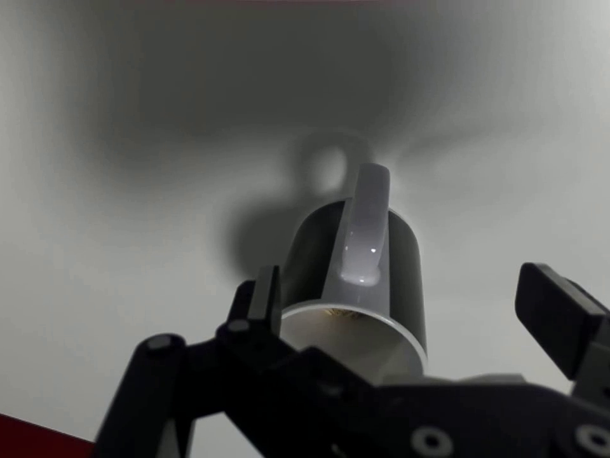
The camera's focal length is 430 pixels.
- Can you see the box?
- no
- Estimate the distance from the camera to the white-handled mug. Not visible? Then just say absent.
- 20.3 centimeters
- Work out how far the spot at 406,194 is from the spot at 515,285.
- 10.1 centimeters
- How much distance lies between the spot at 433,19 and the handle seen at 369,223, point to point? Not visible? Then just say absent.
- 11.2 centimeters
